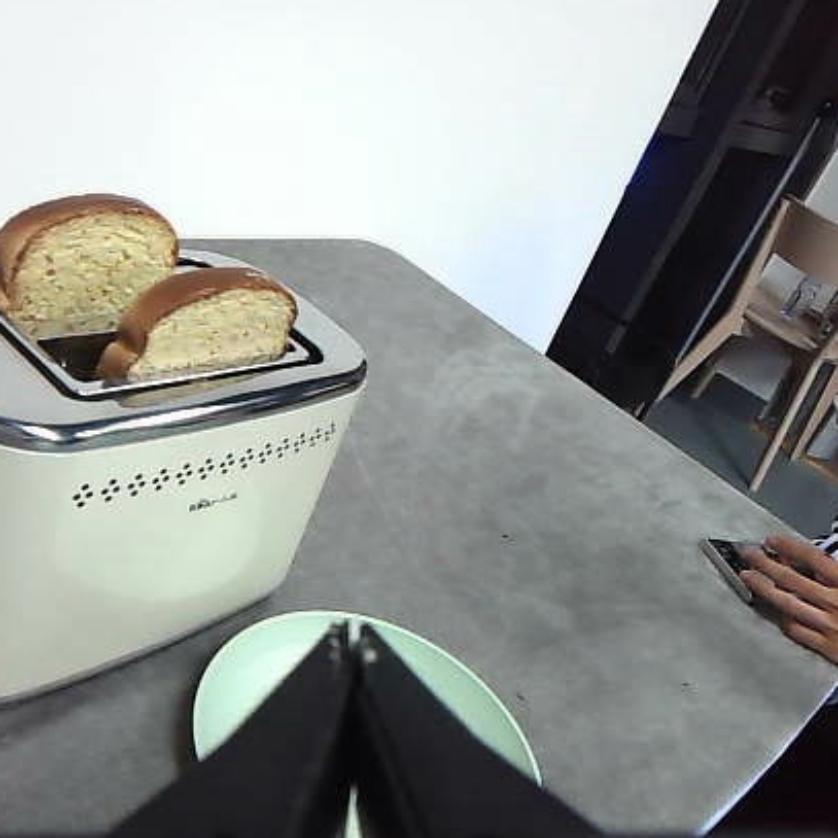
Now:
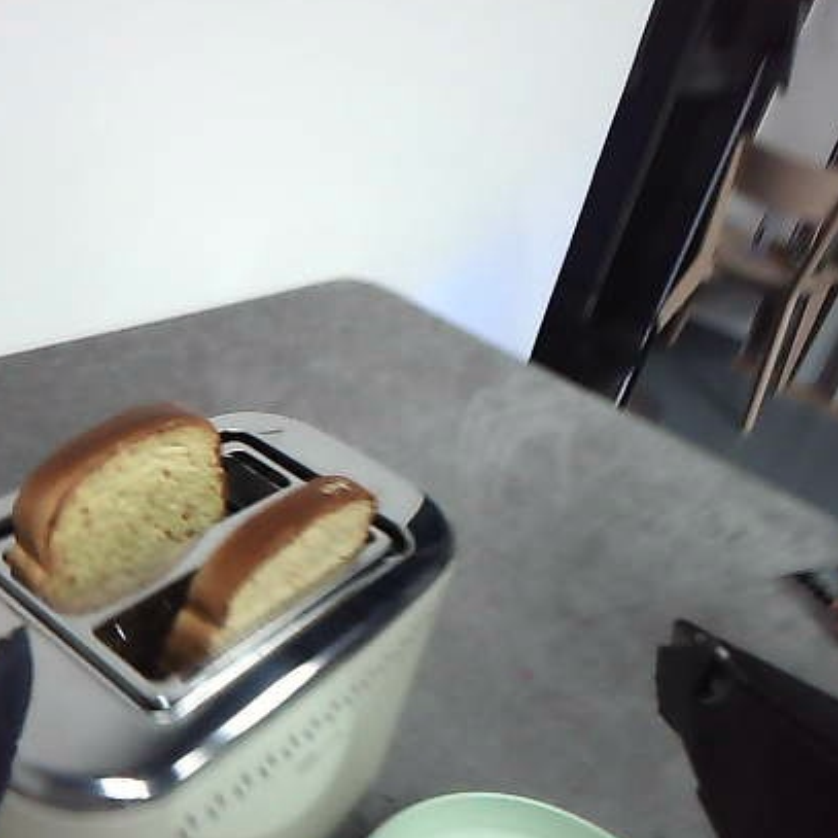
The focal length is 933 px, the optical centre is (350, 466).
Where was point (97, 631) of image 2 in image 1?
[41, 342]
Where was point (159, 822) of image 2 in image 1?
[59, 480]
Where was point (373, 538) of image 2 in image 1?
[292, 348]
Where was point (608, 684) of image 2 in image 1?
[511, 581]
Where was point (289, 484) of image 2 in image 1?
hidden
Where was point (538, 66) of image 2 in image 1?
[575, 76]
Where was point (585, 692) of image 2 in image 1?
[488, 582]
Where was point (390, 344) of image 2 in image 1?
[389, 297]
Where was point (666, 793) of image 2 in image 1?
[538, 667]
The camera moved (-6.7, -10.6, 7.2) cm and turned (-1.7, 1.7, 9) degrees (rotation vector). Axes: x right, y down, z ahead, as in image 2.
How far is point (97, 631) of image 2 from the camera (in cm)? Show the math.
Match in image 1: (41, 342)
Lens distortion: small
With the camera's turn undone = (41, 342) rotated by (1.7, -1.7, -9) degrees = (-9, 365)
Parallax in y = 365 − 631 = -266 px
Pixels from centre = 365 − 466 = -101 px
Depth = (focal length × move down − pixels from centre × move ahead) ÷ parallax = (933 × (-10.6) − (-101) × 7.2) ÷ (-266) = (-9889.8 − (-727.2)) ÷ (-266) = -9162.6 ÷ (-266) = 34.4 cm
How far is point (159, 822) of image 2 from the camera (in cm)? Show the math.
Match in image 1: (59, 480)
Lens distortion: small
With the camera's turn undone = (59, 480) rotated by (1.7, -1.7, -9) degrees = (32, 500)
Parallax in y = 500 − 822 = -322 px
Pixels from centre = 500 − 466 = 34 px
Depth = (focal length × move down − pixels from centre × move ahead) ÷ parallax = (933 × (-10.6) − 34 × 7.2) ÷ (-322) = (-9889.8 − 244.8) ÷ (-322) = -10134.6 ÷ (-322) = 31.5 cm
